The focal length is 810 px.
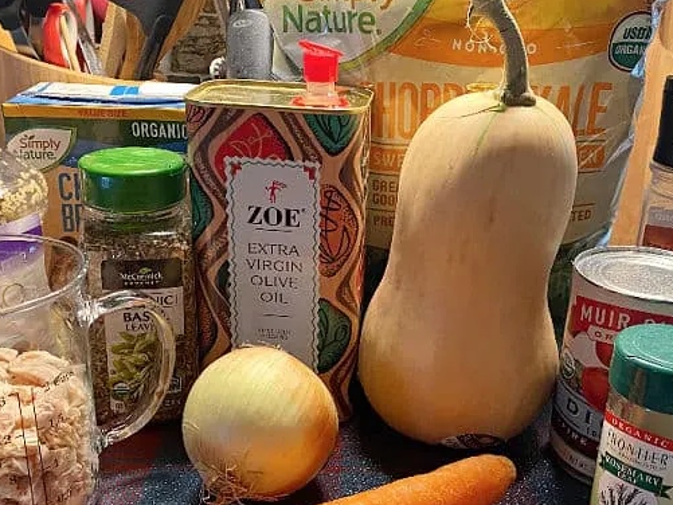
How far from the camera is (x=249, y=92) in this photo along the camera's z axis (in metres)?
0.66

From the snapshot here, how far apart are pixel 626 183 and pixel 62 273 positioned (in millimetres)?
693

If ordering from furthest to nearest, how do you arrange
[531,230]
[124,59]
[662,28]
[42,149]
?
[662,28], [124,59], [42,149], [531,230]

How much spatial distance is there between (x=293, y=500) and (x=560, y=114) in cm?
35

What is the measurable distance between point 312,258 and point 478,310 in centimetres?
14

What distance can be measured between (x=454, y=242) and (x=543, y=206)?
0.23 feet

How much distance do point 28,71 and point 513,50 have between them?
1.53 feet

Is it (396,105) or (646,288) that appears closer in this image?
(646,288)

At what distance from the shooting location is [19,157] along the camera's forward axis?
700 millimetres

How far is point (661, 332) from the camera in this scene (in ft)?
1.70

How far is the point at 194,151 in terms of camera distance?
62cm

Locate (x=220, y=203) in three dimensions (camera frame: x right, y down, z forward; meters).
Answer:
(-0.09, -0.04, 0.63)

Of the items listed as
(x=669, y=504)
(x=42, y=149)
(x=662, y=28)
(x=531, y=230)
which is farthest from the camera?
(x=662, y=28)

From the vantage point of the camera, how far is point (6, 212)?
0.65 m

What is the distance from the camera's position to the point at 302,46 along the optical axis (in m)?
0.64

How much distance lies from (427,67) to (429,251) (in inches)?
7.2

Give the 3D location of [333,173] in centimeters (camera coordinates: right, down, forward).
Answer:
(0, -6, 62)

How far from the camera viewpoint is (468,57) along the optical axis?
695 millimetres

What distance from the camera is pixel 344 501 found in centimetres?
56

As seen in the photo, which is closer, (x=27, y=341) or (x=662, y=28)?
(x=27, y=341)

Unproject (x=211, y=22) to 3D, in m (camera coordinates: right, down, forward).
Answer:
(-0.15, -0.27, 0.97)

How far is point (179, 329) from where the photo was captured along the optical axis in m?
0.66

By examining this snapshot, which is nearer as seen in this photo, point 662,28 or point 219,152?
point 219,152
